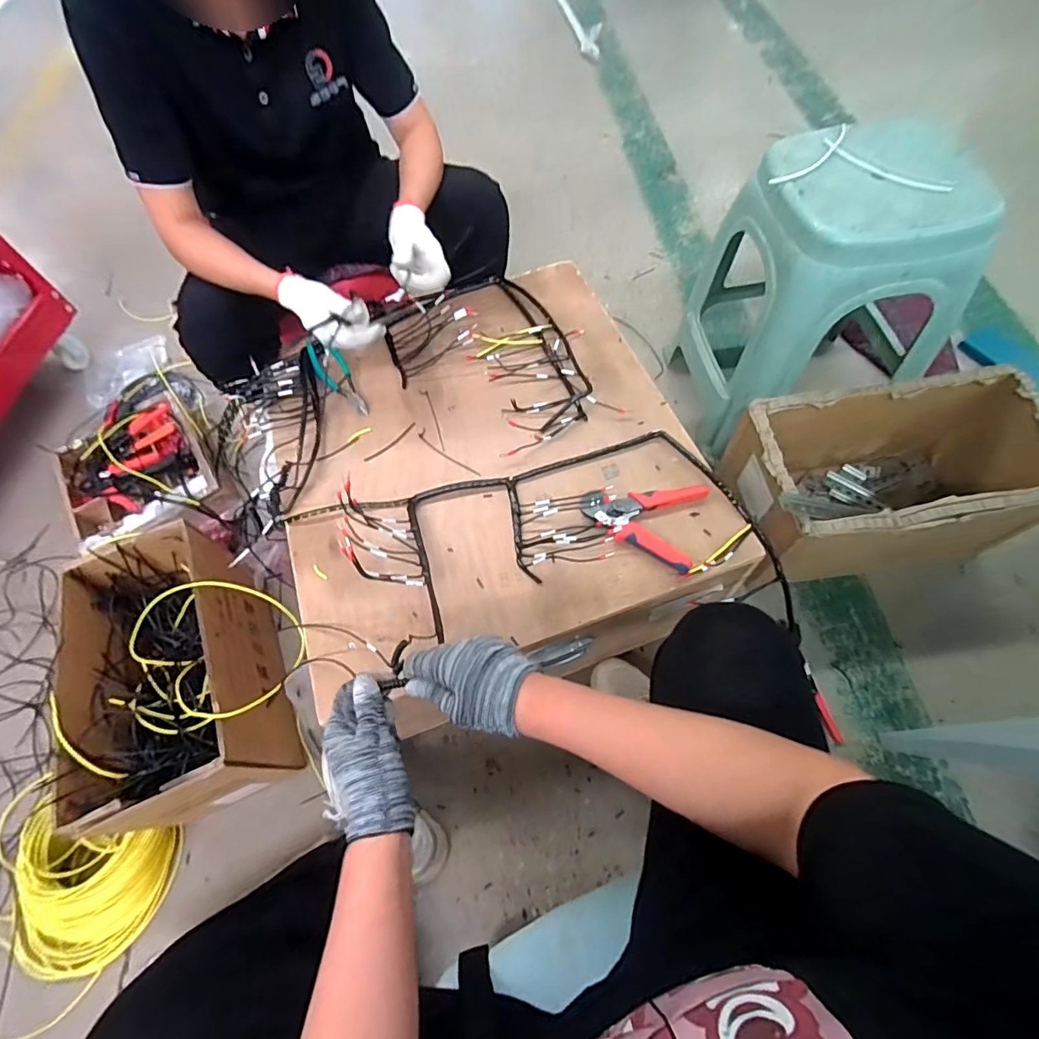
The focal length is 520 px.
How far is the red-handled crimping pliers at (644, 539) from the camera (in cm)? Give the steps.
Edge pixels: (586, 496), (707, 496)
Real span across the view ≈ 16.6 cm
Apparent span = 707 - 586 = 121 px
Distance = focal length · real span / apparent span = 520 · 16.6 / 121 = 71.3 cm
